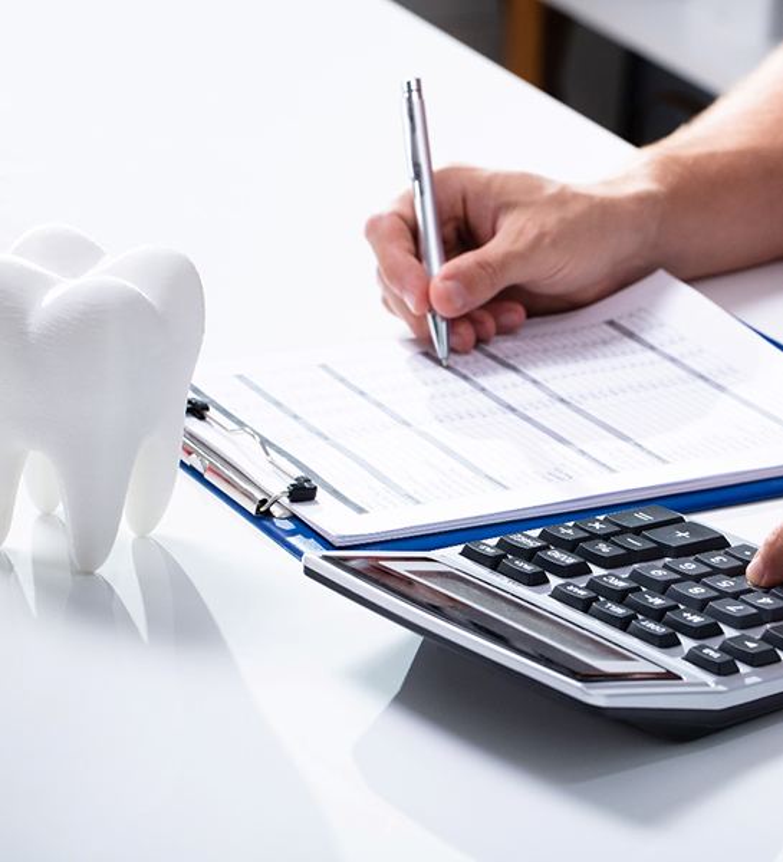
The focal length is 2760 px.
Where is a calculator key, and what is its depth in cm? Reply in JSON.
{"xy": [687, 539], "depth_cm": 98.5}
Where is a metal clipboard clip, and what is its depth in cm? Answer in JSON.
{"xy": [233, 471], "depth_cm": 106.4}
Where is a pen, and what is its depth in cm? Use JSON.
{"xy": [425, 201], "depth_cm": 127.8}
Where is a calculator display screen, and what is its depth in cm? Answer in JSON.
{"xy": [502, 618], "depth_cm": 91.5}
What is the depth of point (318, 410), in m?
1.13
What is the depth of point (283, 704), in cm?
91.6
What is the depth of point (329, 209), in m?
1.42
